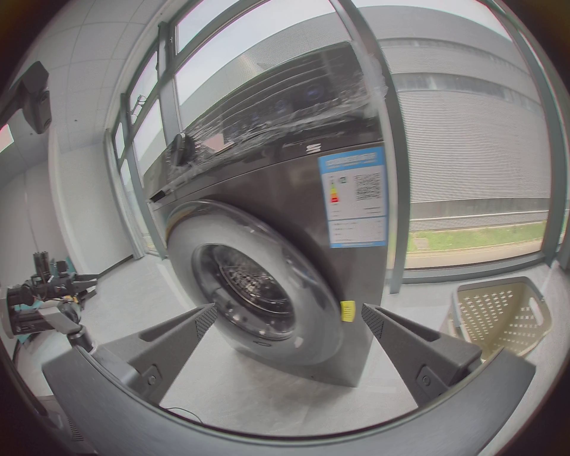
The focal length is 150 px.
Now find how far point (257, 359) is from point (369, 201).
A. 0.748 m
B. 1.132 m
A. 0.748 m

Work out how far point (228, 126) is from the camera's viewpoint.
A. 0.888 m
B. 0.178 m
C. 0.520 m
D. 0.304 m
B. 0.178 m

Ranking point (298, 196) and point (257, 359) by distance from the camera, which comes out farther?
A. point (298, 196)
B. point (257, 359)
B. point (257, 359)

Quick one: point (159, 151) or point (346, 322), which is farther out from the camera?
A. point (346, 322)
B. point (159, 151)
B. point (159, 151)

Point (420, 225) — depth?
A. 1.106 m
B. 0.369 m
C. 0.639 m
C. 0.639 m

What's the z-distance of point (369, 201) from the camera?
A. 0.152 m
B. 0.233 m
A. 0.152 m

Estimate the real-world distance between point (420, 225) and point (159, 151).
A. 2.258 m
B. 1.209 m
A. 2.258 m

